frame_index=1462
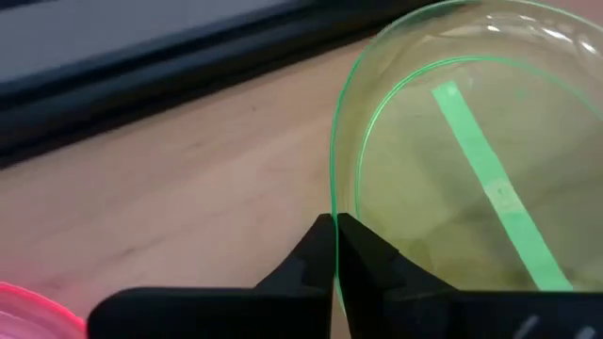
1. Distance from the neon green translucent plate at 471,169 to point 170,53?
About 14.1 cm.
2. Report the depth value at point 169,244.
About 11.1 cm.
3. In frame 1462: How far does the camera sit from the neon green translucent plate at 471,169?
About 13.8 cm.
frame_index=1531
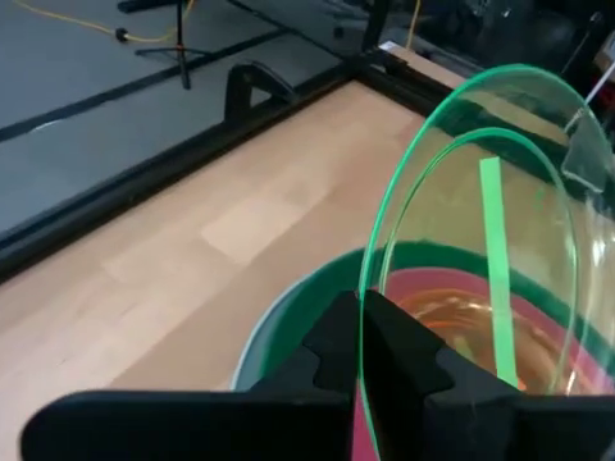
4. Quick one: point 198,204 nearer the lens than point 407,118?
Yes.
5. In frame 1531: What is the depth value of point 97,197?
About 30.0 cm.
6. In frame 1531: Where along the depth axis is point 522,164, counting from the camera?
About 14.4 cm.
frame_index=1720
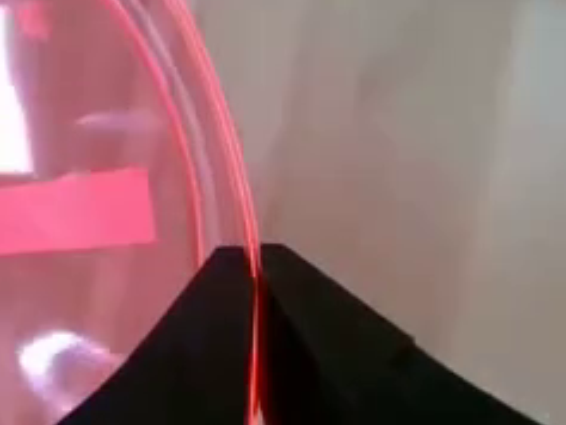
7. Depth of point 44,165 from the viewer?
About 14.0 cm.
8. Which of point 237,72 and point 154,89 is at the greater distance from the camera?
Point 237,72.
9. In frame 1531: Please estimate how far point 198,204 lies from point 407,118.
About 28.6 cm.
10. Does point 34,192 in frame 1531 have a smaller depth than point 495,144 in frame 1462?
No.
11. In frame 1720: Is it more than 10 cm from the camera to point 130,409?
No.
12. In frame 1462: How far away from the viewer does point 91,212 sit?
About 11.1 cm.
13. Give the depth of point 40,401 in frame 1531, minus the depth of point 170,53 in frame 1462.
9.3 cm.
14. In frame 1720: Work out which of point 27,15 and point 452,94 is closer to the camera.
Point 27,15.
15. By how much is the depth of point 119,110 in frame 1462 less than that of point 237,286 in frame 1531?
17.3 cm.
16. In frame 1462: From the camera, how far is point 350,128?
About 13.7 cm.
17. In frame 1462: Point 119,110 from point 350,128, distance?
About 9.5 cm.
